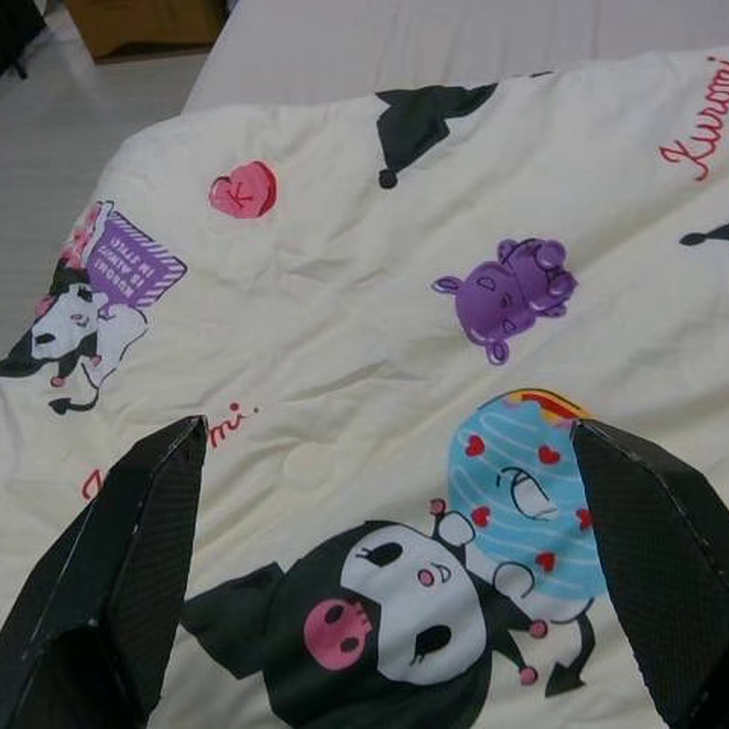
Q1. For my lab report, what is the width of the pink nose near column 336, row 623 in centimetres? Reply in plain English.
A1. The estimated width of the pink nose near column 336, row 623 is 4 cm.

